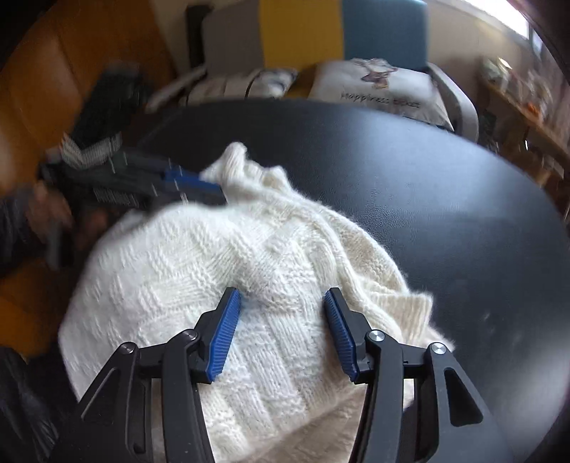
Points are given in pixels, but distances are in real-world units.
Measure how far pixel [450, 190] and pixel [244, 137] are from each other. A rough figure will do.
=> 348 millimeters
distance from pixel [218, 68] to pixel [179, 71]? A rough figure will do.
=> 687 millimeters
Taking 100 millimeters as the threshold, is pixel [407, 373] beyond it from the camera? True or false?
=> false
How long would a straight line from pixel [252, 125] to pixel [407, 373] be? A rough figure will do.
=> 435 millimeters
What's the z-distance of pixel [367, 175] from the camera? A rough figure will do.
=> 266 millimeters
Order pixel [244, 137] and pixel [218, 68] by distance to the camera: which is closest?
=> pixel [244, 137]
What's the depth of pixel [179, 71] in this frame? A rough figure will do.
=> 1211 millimeters
